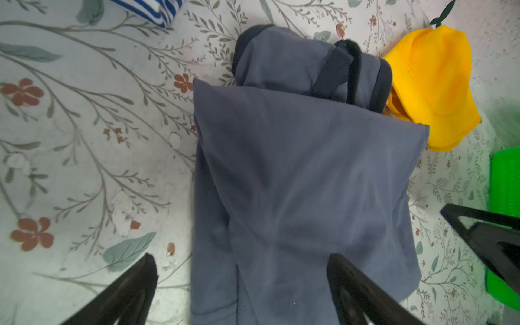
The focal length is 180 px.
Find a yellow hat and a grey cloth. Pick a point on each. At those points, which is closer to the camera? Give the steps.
Yellow hat: at (430, 98), depth ≈ 26.1 cm
Grey cloth: at (306, 164), depth ≈ 14.0 cm
Compare the depths: 14.0 < 26.1
Answer: grey cloth
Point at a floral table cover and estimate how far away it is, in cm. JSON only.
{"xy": [98, 134], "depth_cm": 11.8}
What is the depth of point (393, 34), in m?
0.250
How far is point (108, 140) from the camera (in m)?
0.120
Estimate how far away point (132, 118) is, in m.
0.126
